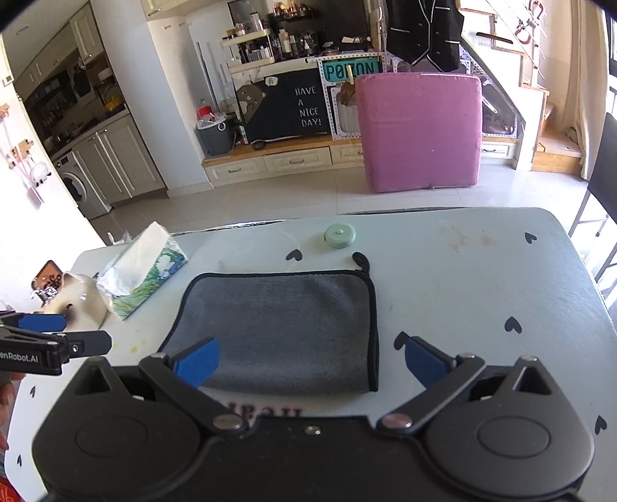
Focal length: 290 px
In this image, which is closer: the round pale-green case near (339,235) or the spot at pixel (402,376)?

the spot at pixel (402,376)

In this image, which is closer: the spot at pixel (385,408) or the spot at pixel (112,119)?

the spot at pixel (385,408)

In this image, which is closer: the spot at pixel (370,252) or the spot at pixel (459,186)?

the spot at pixel (370,252)

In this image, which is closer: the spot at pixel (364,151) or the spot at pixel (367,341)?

the spot at pixel (367,341)

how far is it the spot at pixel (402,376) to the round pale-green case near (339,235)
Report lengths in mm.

249 mm

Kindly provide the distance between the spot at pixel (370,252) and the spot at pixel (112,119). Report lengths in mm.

2423 mm

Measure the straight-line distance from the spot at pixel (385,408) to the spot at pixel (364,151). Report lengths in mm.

1615 mm

